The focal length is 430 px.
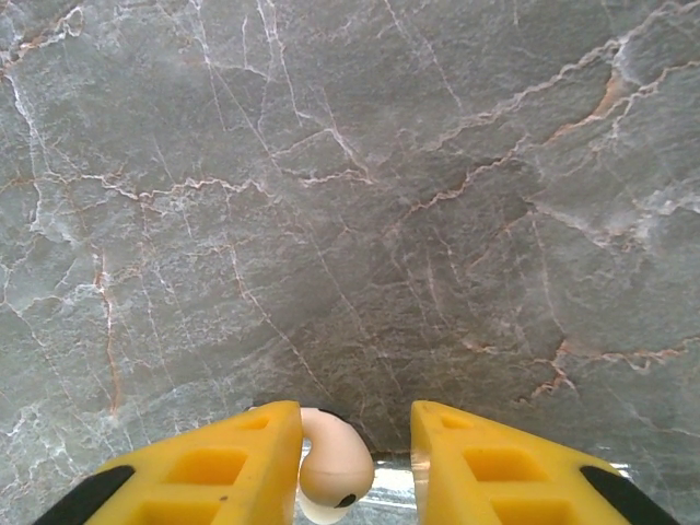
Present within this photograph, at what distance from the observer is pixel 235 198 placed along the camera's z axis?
97 millimetres

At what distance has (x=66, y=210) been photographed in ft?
0.356

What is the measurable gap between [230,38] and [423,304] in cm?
7.2

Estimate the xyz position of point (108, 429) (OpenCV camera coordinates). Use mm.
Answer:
(-66, 46, 113)

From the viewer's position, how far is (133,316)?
0.107m

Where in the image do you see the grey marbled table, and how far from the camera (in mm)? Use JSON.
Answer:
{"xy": [350, 197], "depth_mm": 91}

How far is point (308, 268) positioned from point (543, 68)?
61 mm

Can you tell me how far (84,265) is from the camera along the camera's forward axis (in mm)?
109

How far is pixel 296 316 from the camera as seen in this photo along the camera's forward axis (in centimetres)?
9.7

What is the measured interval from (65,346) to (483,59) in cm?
12.4

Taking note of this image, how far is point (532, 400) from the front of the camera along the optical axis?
3.43 inches

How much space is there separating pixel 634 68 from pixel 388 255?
5.7 centimetres

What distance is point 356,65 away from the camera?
0.088m

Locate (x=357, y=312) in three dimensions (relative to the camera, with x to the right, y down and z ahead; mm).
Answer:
(1, 12, 94)

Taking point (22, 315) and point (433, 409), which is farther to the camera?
point (22, 315)

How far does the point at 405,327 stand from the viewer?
3.61 inches

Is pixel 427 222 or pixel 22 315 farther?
pixel 22 315
